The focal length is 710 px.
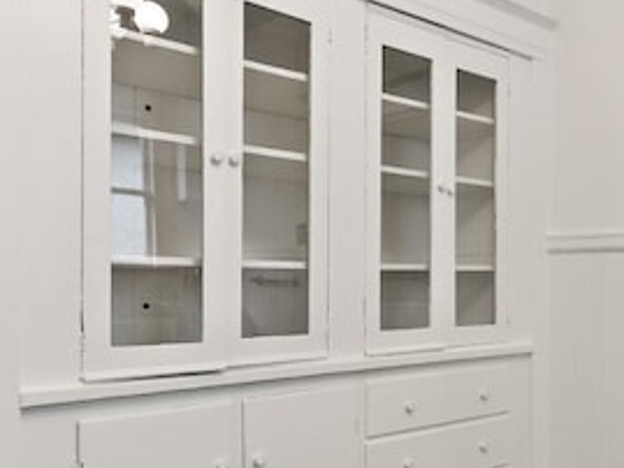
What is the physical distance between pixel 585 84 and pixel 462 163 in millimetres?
639

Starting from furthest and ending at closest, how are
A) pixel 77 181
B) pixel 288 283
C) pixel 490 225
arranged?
pixel 490 225, pixel 288 283, pixel 77 181

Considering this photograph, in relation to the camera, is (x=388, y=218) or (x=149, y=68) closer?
(x=149, y=68)

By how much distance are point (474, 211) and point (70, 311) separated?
1.58 metres

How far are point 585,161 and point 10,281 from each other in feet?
7.01

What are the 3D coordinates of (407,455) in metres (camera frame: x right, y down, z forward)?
(0.35, 0.82, 2.56)

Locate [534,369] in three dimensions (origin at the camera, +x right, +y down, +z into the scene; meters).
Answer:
(0.96, 0.59, 2.94)

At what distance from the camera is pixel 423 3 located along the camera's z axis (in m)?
2.74

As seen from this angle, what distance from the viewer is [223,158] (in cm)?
226

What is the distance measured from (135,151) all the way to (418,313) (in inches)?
44.6

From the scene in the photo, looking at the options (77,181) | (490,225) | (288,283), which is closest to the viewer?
(77,181)

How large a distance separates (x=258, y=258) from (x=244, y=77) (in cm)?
55

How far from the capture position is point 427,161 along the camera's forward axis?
2.76 metres

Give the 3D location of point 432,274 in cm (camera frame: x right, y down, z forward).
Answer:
(47, 16, 273)

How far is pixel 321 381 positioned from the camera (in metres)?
2.39

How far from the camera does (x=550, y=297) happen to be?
2999 millimetres

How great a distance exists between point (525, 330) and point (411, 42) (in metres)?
1.25

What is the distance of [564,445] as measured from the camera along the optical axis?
2878 mm

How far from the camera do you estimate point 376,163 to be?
2.59 meters

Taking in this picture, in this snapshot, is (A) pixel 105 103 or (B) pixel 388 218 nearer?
(A) pixel 105 103

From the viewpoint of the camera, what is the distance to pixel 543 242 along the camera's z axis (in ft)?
9.89

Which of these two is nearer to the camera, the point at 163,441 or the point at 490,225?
the point at 163,441

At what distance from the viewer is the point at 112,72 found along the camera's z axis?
214cm
